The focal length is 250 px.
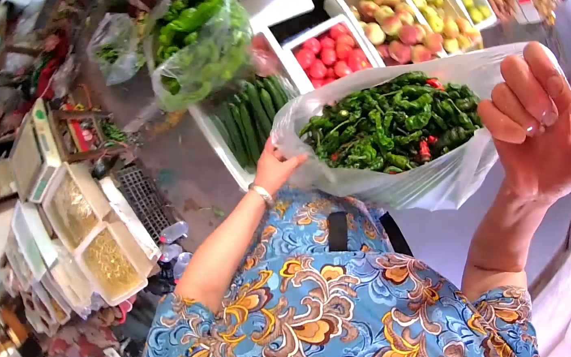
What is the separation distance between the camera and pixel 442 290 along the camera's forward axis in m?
0.200

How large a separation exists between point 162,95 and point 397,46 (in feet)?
2.772

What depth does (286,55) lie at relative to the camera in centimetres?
81.9

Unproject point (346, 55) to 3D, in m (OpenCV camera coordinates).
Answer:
(0.224, -0.466, 0.840)

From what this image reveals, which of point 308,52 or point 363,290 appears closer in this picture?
point 363,290

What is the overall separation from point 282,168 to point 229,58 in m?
0.464

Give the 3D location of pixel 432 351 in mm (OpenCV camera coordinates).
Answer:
(109, 138, 134)

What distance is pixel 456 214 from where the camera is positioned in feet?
3.612

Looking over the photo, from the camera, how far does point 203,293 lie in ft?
1.084

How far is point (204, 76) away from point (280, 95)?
0.930 feet

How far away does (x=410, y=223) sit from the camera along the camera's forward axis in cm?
113.9

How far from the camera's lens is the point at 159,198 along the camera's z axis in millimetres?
1270

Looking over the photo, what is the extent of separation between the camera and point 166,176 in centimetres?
129.6

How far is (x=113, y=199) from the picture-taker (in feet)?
2.936

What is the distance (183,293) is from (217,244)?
99mm

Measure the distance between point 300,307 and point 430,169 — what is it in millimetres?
209

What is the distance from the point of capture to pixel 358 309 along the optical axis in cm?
18.8

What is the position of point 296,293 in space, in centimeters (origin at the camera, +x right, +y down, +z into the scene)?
(0.8, 10.6, 21.1)

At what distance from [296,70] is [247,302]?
80.5 cm
